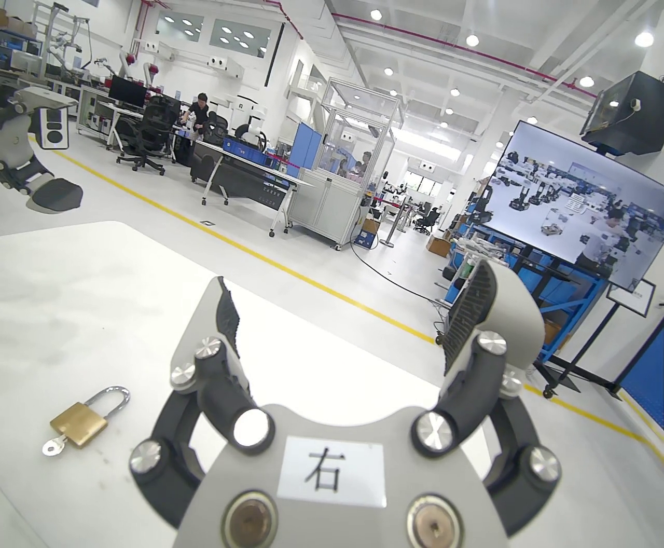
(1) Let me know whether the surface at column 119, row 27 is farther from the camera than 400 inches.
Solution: No
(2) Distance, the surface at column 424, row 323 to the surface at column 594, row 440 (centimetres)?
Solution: I'd say 151.8 centimetres.
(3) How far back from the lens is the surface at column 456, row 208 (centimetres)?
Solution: The camera is 583.1 centimetres from the surface at column 456, row 208.
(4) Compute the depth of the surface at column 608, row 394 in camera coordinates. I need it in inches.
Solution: Estimated at 94.3 inches.
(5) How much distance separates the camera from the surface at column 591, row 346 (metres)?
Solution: The surface at column 591, row 346 sits about 2.471 metres away.
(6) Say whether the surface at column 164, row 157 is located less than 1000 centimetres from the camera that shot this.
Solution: Yes
